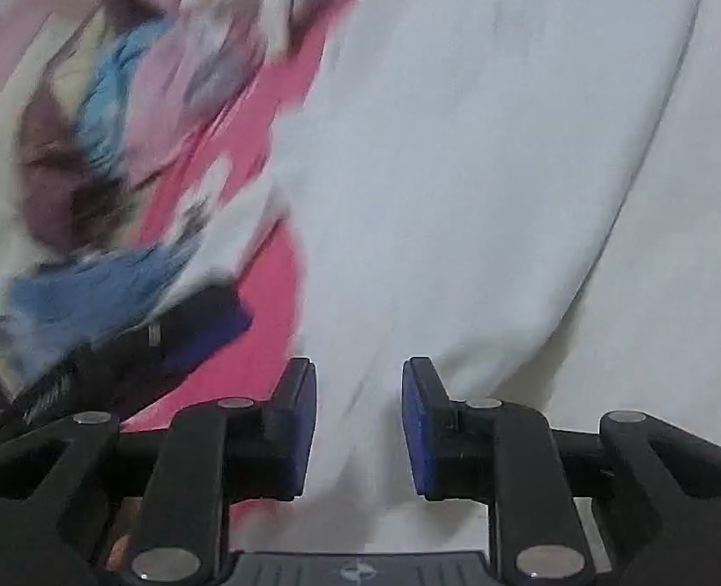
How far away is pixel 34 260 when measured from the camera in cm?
127.1

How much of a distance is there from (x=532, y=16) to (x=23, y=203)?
1176 mm

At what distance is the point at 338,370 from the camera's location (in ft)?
1.243

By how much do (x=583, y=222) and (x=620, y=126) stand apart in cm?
4.3

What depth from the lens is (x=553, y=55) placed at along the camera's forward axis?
0.308 meters

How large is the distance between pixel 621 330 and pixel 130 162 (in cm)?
113.8

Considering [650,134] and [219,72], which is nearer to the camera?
[650,134]

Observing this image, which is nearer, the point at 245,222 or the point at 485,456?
the point at 485,456

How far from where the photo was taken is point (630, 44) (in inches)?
10.08

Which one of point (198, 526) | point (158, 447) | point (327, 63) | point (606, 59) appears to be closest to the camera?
point (198, 526)

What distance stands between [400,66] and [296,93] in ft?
0.771

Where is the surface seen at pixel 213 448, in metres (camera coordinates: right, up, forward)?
(-0.020, -0.022, 0.089)

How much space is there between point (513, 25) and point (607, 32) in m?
0.091

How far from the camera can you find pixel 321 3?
0.691 metres

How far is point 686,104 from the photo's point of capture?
21.8 centimetres

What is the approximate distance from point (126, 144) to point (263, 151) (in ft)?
1.938

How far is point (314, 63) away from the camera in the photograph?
2.196 ft

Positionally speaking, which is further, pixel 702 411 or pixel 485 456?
pixel 702 411

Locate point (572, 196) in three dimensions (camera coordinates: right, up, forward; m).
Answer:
(0.088, 0.039, 0.261)

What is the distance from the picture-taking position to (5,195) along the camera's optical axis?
4.278 ft

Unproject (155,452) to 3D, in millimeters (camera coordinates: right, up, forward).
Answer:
(-30, -24, 92)

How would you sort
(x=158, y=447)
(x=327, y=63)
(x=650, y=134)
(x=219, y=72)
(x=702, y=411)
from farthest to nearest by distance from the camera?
(x=219, y=72) > (x=327, y=63) > (x=650, y=134) > (x=702, y=411) > (x=158, y=447)

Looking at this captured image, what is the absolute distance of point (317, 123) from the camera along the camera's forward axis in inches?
22.24
